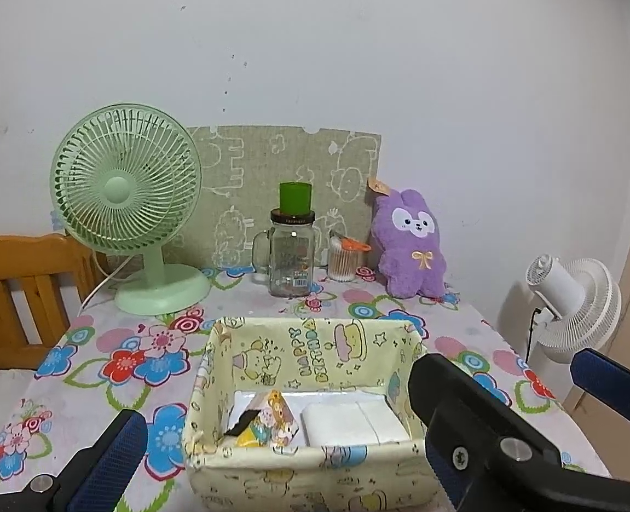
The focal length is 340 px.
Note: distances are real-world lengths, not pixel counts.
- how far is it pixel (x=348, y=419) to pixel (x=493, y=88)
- 75.9 cm
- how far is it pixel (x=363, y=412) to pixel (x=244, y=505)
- 14.5 cm
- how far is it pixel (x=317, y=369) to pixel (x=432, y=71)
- 63.3 cm
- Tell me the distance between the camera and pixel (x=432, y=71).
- 60.6 cm
